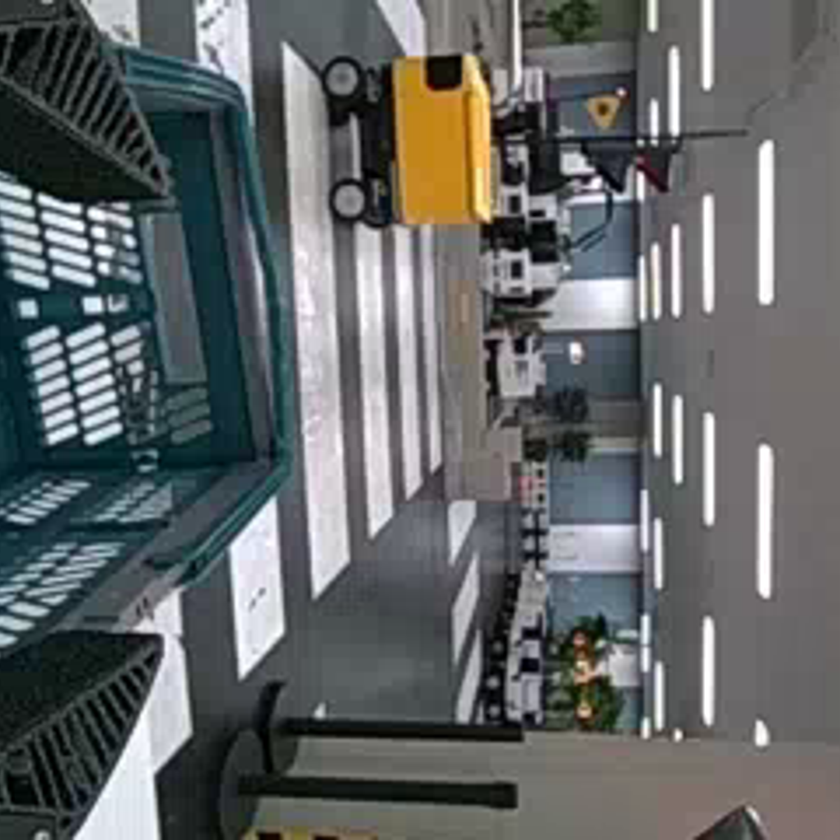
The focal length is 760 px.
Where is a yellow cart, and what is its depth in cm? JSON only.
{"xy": [414, 99], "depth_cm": 334.6}
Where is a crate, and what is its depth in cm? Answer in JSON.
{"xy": [54, 446], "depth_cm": 41.4}
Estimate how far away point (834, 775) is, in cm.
260.0
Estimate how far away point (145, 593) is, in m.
0.28
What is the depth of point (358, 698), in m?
3.82
